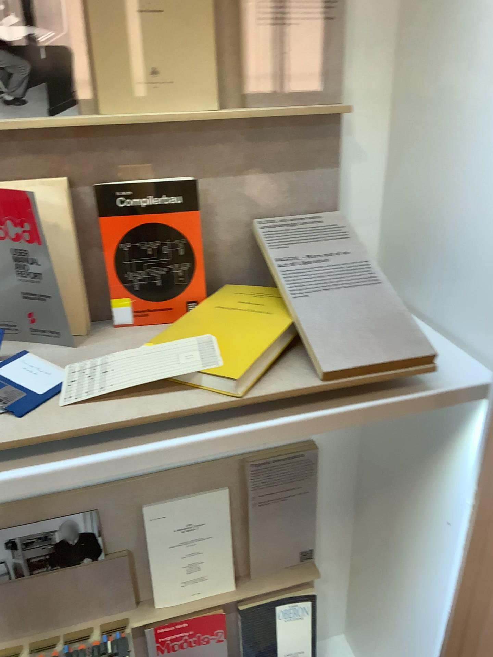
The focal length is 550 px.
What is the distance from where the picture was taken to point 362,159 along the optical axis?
0.90 m

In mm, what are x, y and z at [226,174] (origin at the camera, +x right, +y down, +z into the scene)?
(-28, -212, 789)

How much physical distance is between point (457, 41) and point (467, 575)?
754 mm

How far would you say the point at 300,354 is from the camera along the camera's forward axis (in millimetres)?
679

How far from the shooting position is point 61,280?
746 millimetres

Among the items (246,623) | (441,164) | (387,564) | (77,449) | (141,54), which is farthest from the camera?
(246,623)

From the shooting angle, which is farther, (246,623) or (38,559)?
(246,623)

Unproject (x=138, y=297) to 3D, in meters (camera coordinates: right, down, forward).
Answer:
(-0.16, -0.03, 0.80)

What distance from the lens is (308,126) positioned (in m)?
0.80

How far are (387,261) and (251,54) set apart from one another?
0.40 m

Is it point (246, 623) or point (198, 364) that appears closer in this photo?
point (198, 364)

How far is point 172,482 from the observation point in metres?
1.06

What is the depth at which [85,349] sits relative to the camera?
752mm

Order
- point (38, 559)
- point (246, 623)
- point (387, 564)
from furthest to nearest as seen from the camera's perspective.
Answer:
point (246, 623)
point (387, 564)
point (38, 559)

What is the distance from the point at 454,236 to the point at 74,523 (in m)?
0.83

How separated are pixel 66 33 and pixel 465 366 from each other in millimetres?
677

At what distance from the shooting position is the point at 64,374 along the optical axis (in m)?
0.65

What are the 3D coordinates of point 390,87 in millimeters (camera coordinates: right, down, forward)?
(225, -363, 847)

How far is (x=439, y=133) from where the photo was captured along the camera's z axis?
30.1 inches

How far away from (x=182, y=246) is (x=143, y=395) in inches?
9.9

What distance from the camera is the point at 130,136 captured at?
76 cm

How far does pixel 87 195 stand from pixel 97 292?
5.6 inches

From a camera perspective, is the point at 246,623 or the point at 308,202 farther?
the point at 246,623
